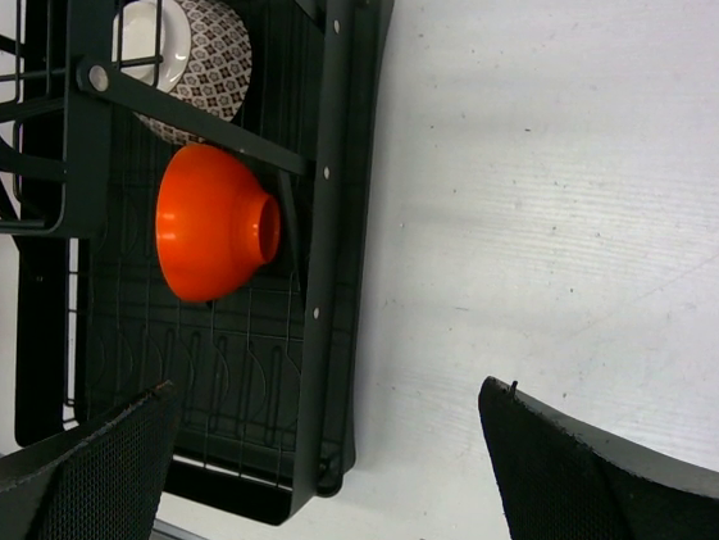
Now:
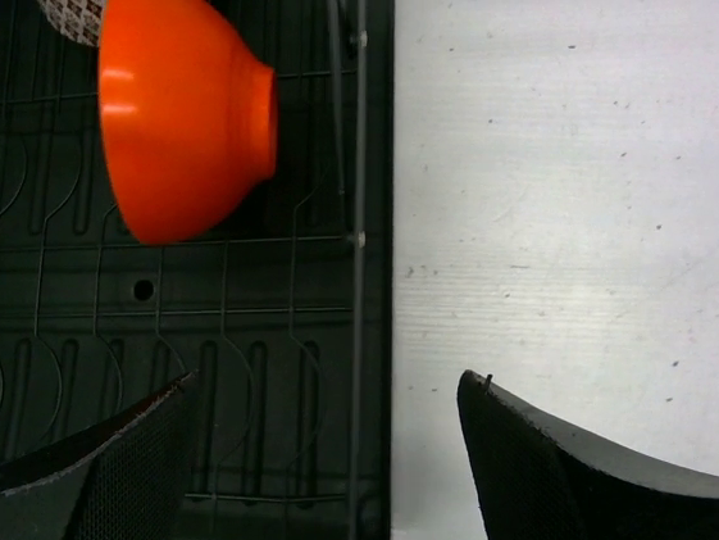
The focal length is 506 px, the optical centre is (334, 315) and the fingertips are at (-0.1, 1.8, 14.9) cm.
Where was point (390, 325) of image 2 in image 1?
[354, 348]
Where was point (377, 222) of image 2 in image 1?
[351, 276]
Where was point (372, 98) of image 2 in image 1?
[352, 182]
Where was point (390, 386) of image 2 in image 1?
[353, 385]
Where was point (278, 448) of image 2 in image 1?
[285, 414]
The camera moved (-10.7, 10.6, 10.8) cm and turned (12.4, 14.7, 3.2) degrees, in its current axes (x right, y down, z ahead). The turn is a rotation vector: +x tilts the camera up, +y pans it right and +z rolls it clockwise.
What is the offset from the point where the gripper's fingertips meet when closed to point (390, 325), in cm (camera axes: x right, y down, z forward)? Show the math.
Same point in image 1: (354, 348)
Lens distortion: small
Corrected for the turn = (354, 348) rotated by (-12.4, -14.7, -3.2) degrees = (225, 467)
Disparity in x = 225 - 390 = -165 px
Pixels from centre = 225 - 334 = -109 px
Depth = (focal length × move right - pixels from centre × move ahead) / disparity = (506 × (-10.7) - (-109) × 10.8) / (-165) = (-5414.2 - (-1177.2)) / (-165) = -4237 / (-165) = 25.7 cm
Right of the camera = (x - centre x) × depth / focal length = (390 - 334) × 25.7 / 506 = 2.8 cm
Down from the camera = (y - centre y) × depth / focal length = (325 - 315) × 25.7 / 506 = 0.5 cm
Offset = (right, down, depth) - fingertips = (2.8, 0.5, 25.7) - (-0.1, 1.8, 14.9) = (2.9, -1.3, 10.8) cm
Would the fingertips close on that exact spot? no
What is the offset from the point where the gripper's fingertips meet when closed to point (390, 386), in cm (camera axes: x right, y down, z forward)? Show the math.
Same point in image 1: (353, 385)
Lens distortion: small
Corrected for the turn = (353, 385) rotated by (-12.4, -14.7, -3.2) degrees = (226, 508)
Disparity in x = 226 - 390 = -164 px
Pixels from centre = 226 - 334 = -108 px
Depth = (focal length × move right - pixels from centre × move ahead) / disparity = (506 × (-10.7) - (-108) × 10.8) / (-164) = (-5414.2 - (-1166.4)) / (-164) = -4247.8 / (-164) = 25.9 cm
Right of the camera = (x - centre x) × depth / focal length = (390 - 334) × 25.9 / 506 = 2.9 cm
Down from the camera = (y - centre y) × depth / focal length = (386 - 315) × 25.9 / 506 = 3.6 cm
Offset = (right, down, depth) - fingertips = (2.9, 3.6, 25.9) - (-0.1, 1.8, 14.9) = (3.0, 1.8, 11.0) cm
Would the fingertips close on that exact spot? no
